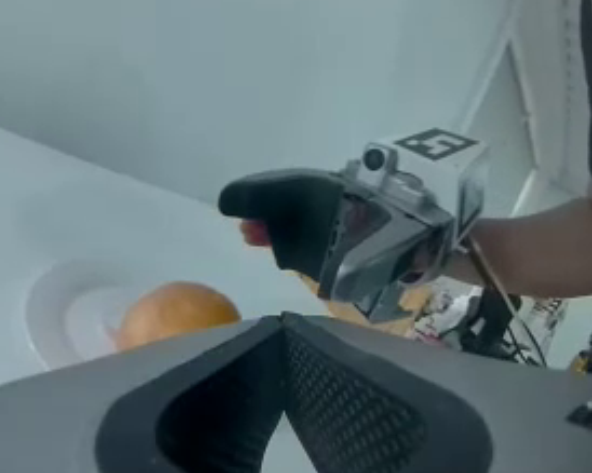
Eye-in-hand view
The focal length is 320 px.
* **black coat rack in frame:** No
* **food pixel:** column 178, row 309
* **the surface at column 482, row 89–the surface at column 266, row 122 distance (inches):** 52.8
